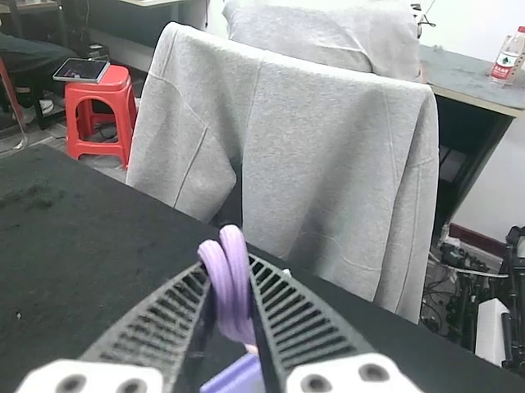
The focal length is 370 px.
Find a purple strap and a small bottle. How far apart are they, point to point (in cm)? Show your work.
Purple strap: at (226, 266), depth ≈ 12.2 cm
Small bottle: at (517, 49), depth ≈ 142.3 cm
Gap in the image plane ≈ 116.3 cm
Depth gap = 142.3 - 12.2 = 130.1 cm
Distance = sqrt(gap in the image plane^2 + depth gap^2) = sqrt(116.3^2 + 130.1^2) = 174.5 cm
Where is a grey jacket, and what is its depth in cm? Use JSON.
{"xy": [332, 145], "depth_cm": 61.4}
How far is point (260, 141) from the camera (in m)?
0.64
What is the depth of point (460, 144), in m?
1.56
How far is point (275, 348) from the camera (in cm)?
9.1
